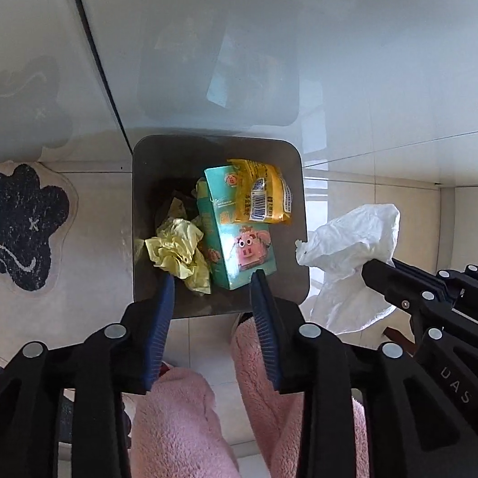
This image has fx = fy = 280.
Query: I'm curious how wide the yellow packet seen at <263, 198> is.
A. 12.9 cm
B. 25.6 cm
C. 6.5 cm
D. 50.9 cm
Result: C.
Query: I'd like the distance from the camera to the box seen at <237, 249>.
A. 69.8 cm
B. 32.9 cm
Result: B.
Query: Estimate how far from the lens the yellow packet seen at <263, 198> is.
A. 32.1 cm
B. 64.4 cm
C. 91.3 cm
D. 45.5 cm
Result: A.
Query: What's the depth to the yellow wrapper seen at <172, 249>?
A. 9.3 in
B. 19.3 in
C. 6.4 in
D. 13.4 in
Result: D.
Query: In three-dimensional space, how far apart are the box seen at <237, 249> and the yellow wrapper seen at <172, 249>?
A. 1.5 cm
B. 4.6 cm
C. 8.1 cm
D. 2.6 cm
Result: C.
